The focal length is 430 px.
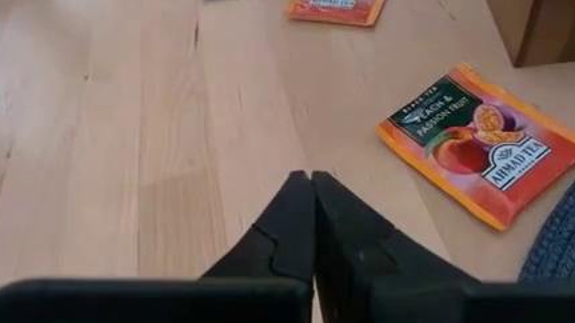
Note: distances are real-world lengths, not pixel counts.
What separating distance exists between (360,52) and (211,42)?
0.353 ft

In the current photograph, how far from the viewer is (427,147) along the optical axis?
215mm

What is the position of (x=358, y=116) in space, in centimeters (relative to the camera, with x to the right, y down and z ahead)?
(3.8, -2.5, 23.7)

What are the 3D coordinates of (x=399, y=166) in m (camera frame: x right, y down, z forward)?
(0.054, 0.002, 0.215)

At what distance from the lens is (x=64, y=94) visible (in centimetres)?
30.4

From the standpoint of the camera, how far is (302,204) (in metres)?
0.090

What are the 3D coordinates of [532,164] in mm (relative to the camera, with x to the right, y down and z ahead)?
(109, 1, 198)

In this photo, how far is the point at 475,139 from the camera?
21.2cm

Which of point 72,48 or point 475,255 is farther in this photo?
point 72,48

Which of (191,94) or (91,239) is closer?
(91,239)

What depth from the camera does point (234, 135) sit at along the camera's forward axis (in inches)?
9.76

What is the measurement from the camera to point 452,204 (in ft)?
0.652

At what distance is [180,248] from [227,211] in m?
0.029

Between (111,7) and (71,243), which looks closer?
(71,243)

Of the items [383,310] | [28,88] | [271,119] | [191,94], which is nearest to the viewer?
[383,310]

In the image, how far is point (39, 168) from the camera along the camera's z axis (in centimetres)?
26.4

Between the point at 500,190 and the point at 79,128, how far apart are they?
248mm

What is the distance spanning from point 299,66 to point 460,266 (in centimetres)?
14.8

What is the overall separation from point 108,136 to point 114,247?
8.0cm

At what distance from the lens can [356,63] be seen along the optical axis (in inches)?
10.28

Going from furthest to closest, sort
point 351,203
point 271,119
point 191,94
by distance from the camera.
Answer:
1. point 191,94
2. point 271,119
3. point 351,203

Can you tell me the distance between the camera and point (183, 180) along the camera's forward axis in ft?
0.775

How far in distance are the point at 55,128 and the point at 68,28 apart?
122 millimetres
